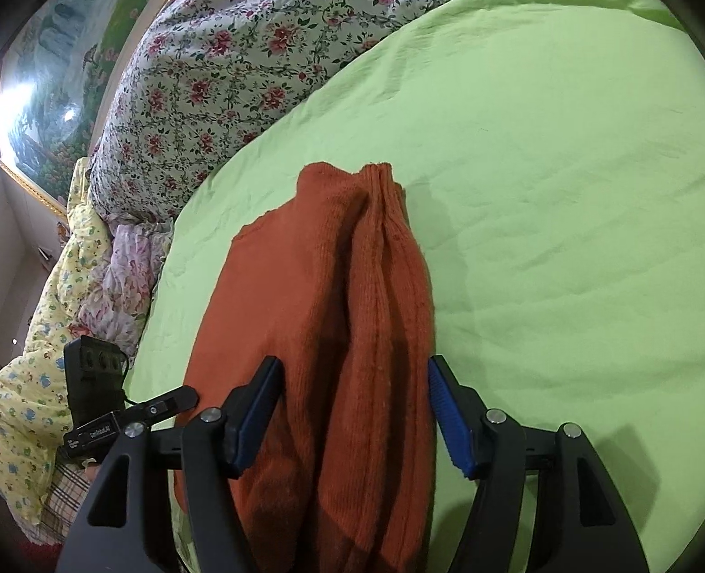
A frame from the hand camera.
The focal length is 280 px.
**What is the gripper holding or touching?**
Its jaws are around the reddish-brown folded fabric, but it doesn't clearly have a grip on it.

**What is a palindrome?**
It is a word or phrase that reads the same forwards and backwards.

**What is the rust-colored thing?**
A folded knit cloth or garment

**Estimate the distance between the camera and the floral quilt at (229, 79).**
322 millimetres

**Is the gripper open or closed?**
Open

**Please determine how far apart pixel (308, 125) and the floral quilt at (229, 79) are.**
169 millimetres

